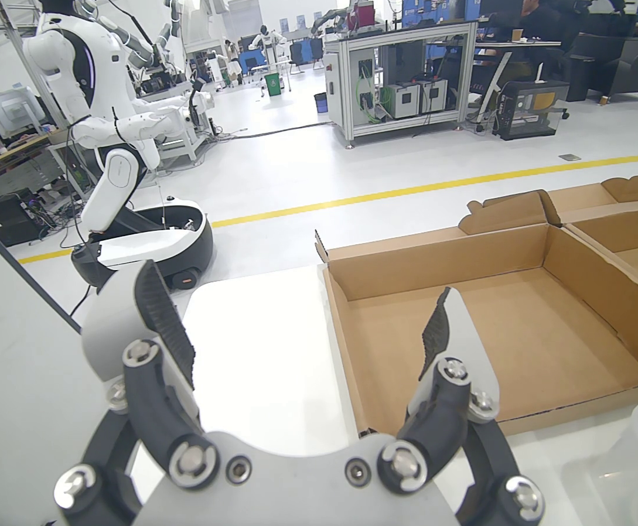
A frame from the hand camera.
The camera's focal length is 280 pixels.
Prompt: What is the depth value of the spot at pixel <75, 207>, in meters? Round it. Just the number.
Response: 2.7

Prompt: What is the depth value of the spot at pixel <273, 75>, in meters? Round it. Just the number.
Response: 5.4

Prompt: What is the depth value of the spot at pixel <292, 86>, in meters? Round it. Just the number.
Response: 5.4

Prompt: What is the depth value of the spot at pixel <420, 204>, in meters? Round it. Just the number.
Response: 1.9

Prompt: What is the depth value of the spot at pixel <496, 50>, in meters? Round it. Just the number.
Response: 2.6

